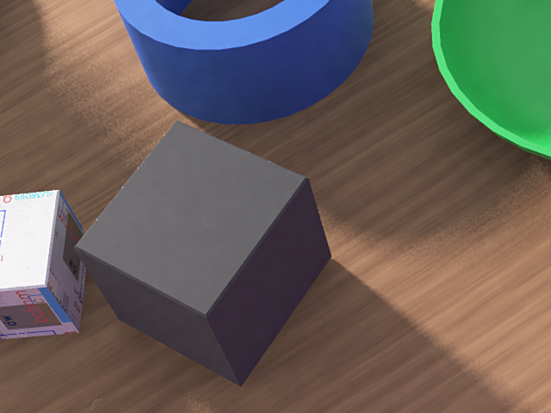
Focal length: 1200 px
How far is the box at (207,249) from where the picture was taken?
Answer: 40.3 centimetres.
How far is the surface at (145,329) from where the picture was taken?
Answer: 44.7 centimetres.
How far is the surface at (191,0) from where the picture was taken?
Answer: 54.5 centimetres.
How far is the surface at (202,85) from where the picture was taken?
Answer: 48.3 centimetres.
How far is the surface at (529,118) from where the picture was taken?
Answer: 46.6 centimetres.
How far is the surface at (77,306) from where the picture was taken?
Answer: 45.9 centimetres.
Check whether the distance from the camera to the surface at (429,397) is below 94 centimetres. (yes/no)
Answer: Yes.
